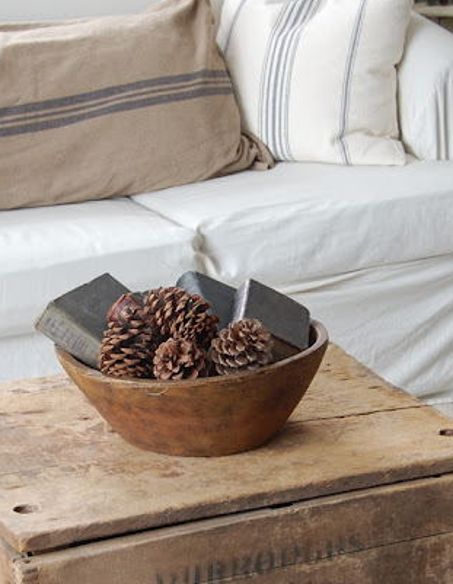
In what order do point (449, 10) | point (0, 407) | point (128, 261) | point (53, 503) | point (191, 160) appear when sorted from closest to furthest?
point (53, 503) < point (0, 407) < point (128, 261) < point (191, 160) < point (449, 10)

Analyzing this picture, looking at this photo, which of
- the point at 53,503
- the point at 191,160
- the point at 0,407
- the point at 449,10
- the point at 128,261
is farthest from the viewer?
the point at 449,10

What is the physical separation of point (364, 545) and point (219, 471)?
16 cm

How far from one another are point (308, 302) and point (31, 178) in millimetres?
563

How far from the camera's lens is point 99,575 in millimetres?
1124

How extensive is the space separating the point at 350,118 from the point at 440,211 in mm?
270

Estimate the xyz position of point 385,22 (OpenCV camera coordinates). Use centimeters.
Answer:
(30, -52, 238)

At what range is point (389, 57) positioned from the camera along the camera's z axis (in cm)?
240

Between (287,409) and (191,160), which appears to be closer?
(287,409)

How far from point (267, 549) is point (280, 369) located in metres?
0.17

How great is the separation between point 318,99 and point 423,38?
0.81 ft

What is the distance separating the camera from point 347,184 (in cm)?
229

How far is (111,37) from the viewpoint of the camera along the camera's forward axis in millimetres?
2408

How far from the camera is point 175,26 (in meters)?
2.46

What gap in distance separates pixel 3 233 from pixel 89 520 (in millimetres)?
1061

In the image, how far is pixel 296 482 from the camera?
1190 mm

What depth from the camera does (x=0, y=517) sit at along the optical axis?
1133mm

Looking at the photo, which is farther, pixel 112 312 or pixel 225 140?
pixel 225 140

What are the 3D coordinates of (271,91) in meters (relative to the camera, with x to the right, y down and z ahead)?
(0.09, -0.40, 2.47)

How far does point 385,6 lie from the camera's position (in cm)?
238

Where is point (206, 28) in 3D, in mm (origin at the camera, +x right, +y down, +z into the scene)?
(-41, -530, 2493)

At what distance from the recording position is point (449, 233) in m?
2.30
